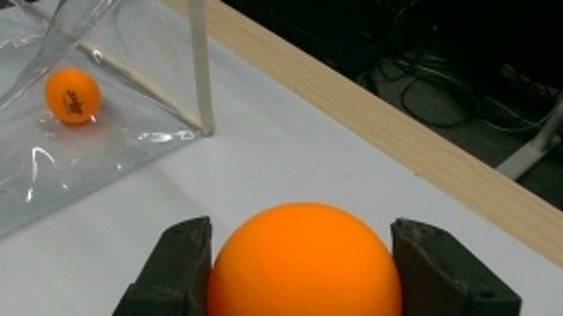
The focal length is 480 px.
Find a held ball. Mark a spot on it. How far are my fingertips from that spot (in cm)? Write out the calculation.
Where the fingertips would meet: pixel (300, 264), depth ≈ 11.2 cm
Held ball: pixel (73, 96), depth ≈ 34.3 cm
Forward = object depth - fingertip depth = 34.3 - 11.2 = 23.1 cm
Right of the fingertips ≈ -14.6 cm
Down from the fingertips ≈ -10.5 cm
Distance = √(forward² + right² + down²) = √(23.1² + (-14.6)² + (-10.5)²) = 29.3 cm
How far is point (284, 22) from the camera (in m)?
1.655
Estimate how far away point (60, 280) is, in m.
0.274
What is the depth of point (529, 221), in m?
0.393
